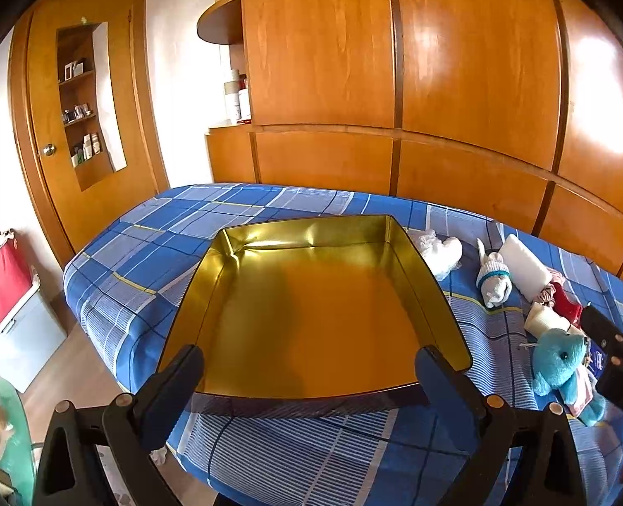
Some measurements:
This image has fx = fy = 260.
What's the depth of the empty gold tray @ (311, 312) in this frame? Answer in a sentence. I'd estimate 29 cm.
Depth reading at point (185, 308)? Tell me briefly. Roughly 25 cm from the viewpoint.
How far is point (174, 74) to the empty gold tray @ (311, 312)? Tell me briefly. ~172 cm
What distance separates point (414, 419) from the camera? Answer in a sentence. The camera is 17 cm from point (414, 419).
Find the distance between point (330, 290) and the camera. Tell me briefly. Depth: 32 cm.
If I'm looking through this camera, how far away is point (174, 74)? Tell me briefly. Around 115 cm.
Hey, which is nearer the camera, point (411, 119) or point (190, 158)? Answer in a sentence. Point (411, 119) is closer to the camera.
